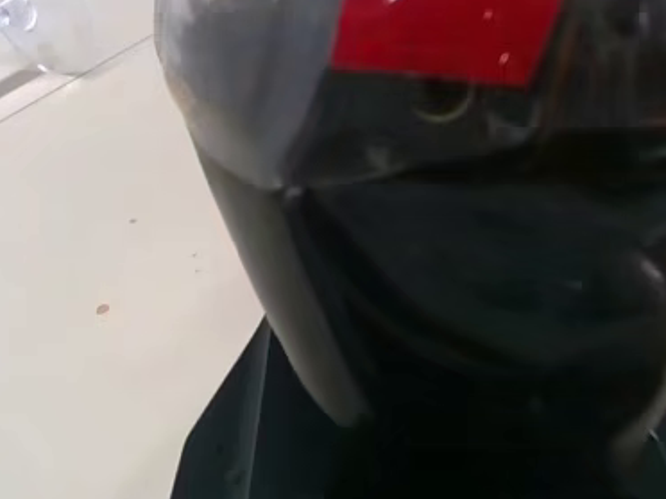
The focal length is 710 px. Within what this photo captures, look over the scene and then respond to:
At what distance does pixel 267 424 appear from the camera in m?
0.066

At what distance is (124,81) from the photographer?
324mm

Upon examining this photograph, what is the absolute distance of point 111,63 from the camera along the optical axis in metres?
0.340

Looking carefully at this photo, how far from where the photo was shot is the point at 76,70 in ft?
1.092

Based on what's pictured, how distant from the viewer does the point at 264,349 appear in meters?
0.076

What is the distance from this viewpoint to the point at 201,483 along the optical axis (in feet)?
0.207
